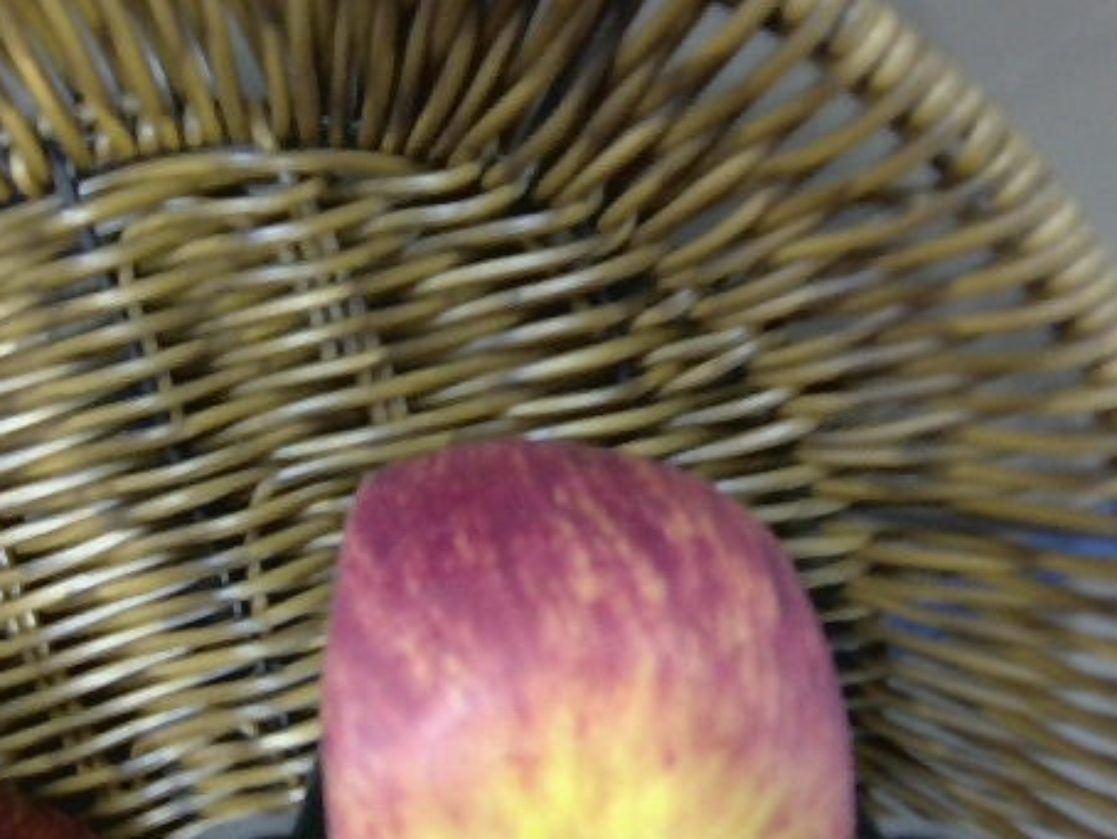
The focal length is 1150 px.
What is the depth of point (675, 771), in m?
0.103
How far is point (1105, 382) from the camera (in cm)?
14.3
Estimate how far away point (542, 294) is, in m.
0.169
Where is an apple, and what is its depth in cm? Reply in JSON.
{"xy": [589, 773], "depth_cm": 10.2}
